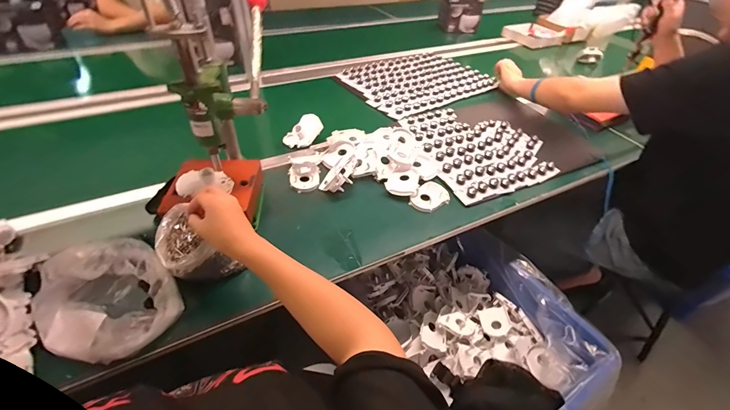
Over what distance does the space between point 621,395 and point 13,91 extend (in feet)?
7.859

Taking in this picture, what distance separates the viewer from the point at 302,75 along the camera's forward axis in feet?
3.790

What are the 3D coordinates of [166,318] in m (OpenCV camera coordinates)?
(-0.280, 0.160, 0.467)

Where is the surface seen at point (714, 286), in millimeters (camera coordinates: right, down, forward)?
(1280, 298, 1210)

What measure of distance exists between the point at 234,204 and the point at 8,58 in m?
1.327

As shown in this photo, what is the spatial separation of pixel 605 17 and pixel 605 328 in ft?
4.387

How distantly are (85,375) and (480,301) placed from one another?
764mm

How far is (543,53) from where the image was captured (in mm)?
1531

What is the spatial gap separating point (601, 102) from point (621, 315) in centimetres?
76.7

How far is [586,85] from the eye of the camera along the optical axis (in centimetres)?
84.6

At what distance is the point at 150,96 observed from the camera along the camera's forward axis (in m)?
1.010

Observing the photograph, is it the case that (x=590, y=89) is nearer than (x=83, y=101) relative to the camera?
Yes

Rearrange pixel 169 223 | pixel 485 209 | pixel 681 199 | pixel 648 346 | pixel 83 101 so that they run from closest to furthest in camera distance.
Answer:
pixel 169 223, pixel 485 209, pixel 681 199, pixel 83 101, pixel 648 346

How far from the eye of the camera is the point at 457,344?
729mm

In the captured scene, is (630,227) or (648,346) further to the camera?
(648,346)

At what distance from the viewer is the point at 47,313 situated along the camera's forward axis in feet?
1.495

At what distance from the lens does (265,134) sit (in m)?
1.151

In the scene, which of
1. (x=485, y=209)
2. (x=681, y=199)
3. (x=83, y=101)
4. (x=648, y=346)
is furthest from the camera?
(x=648, y=346)

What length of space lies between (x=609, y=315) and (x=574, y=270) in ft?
0.691

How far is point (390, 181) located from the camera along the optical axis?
0.741 metres

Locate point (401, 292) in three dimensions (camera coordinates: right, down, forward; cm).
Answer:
(9.1, 21.6, 81.9)

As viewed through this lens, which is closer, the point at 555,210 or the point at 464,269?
the point at 464,269

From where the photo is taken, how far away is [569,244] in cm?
106.8
